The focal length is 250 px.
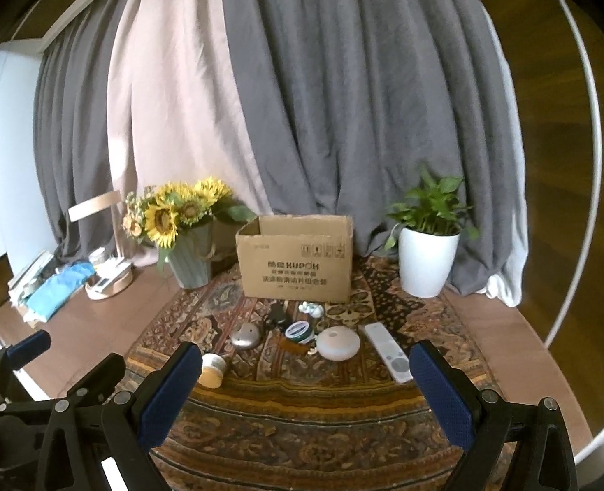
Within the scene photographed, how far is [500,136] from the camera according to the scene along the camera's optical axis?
1.205ft

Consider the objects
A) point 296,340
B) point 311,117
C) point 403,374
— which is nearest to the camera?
point 403,374

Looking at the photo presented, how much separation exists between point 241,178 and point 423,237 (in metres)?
0.471

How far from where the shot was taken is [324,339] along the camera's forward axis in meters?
0.377

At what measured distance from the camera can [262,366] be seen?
355mm

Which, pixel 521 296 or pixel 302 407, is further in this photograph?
pixel 521 296

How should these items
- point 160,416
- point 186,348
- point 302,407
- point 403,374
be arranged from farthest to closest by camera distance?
1. point 403,374
2. point 302,407
3. point 186,348
4. point 160,416

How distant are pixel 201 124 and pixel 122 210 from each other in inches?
16.47

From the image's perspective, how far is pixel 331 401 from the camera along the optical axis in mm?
291

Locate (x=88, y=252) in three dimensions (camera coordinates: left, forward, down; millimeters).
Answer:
(829, 725, 5)

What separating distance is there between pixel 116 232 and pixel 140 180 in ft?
0.661

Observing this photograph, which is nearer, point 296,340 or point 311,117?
point 296,340

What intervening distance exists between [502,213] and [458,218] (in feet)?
0.349

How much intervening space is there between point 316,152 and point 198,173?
0.335 metres

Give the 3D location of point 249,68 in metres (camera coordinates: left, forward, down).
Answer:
(0.131, 0.517, -0.453)

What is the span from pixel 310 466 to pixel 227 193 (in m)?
0.579

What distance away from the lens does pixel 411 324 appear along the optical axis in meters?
0.430

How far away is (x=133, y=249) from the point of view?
0.761m

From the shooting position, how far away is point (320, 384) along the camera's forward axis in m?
0.321

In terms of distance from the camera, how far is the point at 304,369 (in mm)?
353

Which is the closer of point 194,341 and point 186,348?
point 186,348

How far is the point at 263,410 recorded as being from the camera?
281 mm

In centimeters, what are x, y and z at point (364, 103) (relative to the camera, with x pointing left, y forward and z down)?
(-13.6, 48.5, -31.6)
